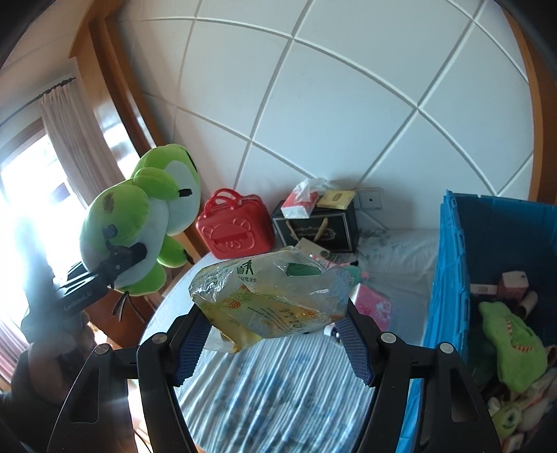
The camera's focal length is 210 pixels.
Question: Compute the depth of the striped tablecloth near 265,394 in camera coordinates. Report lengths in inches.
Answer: 17.3 in

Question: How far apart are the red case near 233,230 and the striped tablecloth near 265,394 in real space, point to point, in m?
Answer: 0.612 m

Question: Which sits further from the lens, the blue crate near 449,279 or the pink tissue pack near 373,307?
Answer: the pink tissue pack

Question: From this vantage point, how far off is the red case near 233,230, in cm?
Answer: 85.4 cm

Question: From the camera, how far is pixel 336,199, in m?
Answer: 0.683 m

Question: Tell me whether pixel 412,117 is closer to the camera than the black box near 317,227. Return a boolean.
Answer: true

